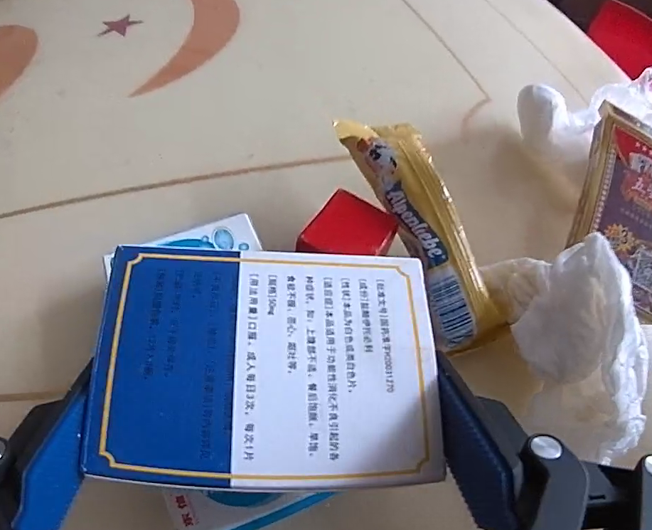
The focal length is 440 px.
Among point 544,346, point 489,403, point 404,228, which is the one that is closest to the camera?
point 489,403

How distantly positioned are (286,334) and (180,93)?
0.660 ft

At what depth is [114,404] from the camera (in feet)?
0.285

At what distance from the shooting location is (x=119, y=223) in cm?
19.1

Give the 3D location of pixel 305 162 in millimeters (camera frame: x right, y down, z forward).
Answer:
(-10, -52, 220)

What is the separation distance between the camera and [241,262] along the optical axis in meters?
0.111

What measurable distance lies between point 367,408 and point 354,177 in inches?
5.64

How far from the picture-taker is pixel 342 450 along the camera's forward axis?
0.092 meters

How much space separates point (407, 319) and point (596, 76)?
35.8 centimetres

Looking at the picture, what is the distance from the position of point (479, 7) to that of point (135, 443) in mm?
439

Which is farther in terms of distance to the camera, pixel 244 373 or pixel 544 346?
pixel 544 346

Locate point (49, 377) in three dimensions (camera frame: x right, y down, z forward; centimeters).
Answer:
(-11.2, 4.8, 14.9)

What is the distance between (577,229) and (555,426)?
0.317 ft

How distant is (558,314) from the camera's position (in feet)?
0.430

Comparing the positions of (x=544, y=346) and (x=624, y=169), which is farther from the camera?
(x=624, y=169)

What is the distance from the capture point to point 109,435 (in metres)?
0.083

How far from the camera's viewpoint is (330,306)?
0.110m

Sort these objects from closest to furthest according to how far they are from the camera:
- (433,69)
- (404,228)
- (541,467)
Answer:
(541,467) → (404,228) → (433,69)

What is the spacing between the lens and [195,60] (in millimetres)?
263

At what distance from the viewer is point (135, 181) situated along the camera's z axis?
8.06 inches

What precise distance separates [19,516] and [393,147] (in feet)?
0.558

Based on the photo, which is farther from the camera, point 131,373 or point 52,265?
point 52,265

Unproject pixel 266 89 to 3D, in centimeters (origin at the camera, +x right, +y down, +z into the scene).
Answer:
(-3.5, -10.7, 25.0)
